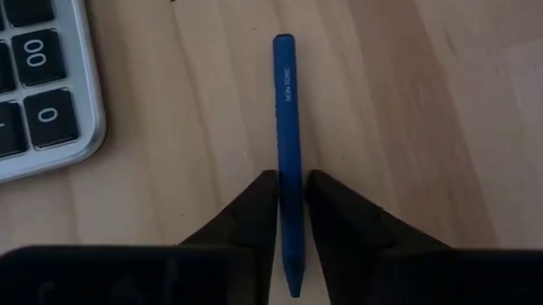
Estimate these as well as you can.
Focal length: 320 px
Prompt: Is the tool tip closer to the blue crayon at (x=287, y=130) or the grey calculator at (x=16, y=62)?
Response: Given the blue crayon at (x=287, y=130) and the grey calculator at (x=16, y=62), the closer one to the gripper is the blue crayon.

